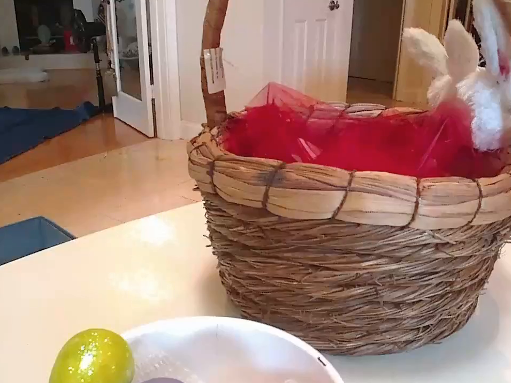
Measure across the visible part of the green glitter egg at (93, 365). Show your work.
Real size ≈ 3.5 cm
Opposite edges: (51, 370), (134, 361)
Size in pixels = √((134 − 51)² + (370 − 361)²) = 83 px
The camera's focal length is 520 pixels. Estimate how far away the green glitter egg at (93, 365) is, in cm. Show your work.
Distance = focal length × real size / size in pixels = 520 × 3.5 / 83 = 21.9 cm
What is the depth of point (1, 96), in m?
4.523
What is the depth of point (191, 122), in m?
3.595
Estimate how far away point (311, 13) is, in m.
3.359
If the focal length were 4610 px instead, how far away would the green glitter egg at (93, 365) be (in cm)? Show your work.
Distance = focal length × real size / size in pixels = 4610 × 3.5 / 83 = 194.4 cm
